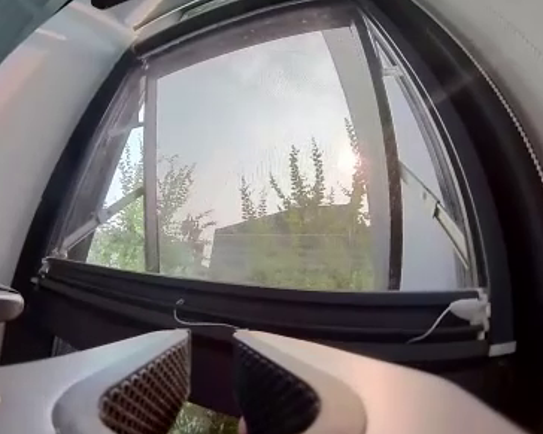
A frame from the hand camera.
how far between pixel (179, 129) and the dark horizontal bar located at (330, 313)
I get 66.3 cm.
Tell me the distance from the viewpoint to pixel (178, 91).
About 64.6 cm.
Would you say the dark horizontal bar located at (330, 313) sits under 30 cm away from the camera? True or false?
true
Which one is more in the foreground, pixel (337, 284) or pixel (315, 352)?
Pixel (315, 352) is the nearer one.
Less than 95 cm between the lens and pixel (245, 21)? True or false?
true
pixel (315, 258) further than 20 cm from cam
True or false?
true
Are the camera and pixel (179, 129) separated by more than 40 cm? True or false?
true
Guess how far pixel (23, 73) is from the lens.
Depth: 24.7 cm.
